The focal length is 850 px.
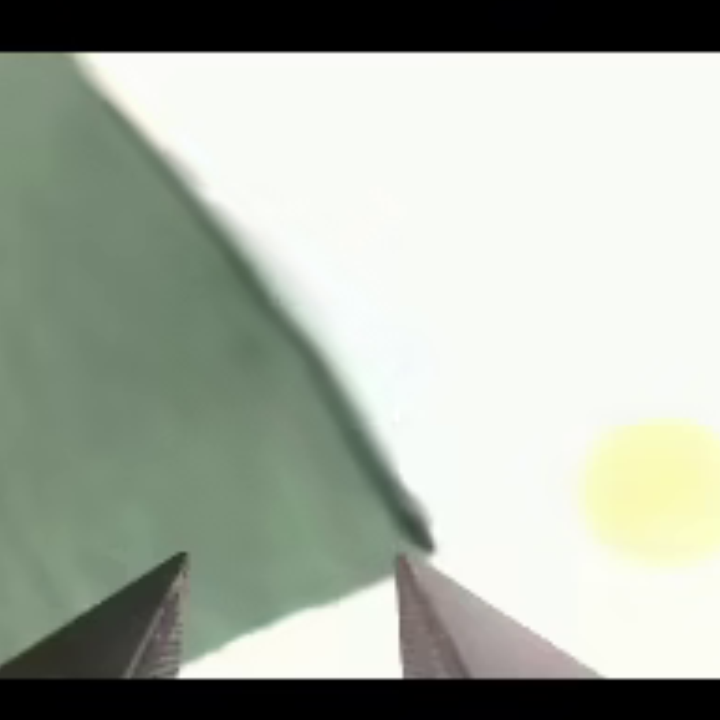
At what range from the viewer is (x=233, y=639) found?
288 mm

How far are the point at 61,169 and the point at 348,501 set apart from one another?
0.134 metres

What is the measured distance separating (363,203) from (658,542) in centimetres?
11.1

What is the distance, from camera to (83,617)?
14.9 cm

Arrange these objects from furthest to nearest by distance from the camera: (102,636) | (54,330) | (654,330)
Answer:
(54,330) → (654,330) → (102,636)

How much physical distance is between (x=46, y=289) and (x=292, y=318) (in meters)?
0.093

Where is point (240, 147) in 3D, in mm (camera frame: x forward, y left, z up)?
(232, 32, 57)

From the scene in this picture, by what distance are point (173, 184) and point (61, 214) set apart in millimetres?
46

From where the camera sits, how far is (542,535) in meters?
0.226

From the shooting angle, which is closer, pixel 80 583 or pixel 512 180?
pixel 512 180

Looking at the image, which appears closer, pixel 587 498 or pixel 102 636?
pixel 102 636

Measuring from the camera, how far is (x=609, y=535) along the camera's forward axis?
219mm

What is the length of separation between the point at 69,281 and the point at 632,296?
172mm

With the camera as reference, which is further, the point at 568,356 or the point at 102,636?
the point at 568,356

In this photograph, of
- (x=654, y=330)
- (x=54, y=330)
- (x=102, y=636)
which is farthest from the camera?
(x=54, y=330)

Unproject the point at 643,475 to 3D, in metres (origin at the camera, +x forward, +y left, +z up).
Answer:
(0.211, -0.068, -0.028)

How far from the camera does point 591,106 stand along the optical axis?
19.2 centimetres

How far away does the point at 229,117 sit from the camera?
0.756 ft

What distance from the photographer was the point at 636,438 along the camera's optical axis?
0.209 m

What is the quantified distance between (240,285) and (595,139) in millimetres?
102

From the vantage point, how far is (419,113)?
0.684 ft

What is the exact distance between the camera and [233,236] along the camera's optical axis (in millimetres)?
241

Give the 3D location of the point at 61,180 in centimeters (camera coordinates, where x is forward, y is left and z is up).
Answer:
(26.1, 9.2, 5.6)
